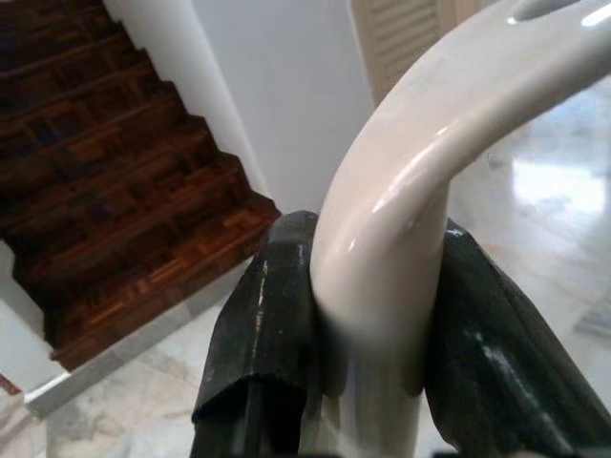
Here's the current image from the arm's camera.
(1) Could you estimate how far the point at (x=366, y=398) is from the camera?
Solution: Estimated at 0.070m.
(2) What distance separates the point at (x=374, y=296) from the camera?
Solution: Estimated at 0.058m.
(3) what's the real distance the point at (x=589, y=320) to the point at (x=402, y=385)
Solution: About 1.078m, straight-line.
(4) Depth to the point at (x=402, y=385), please.
Solution: Its depth is about 0.067m.
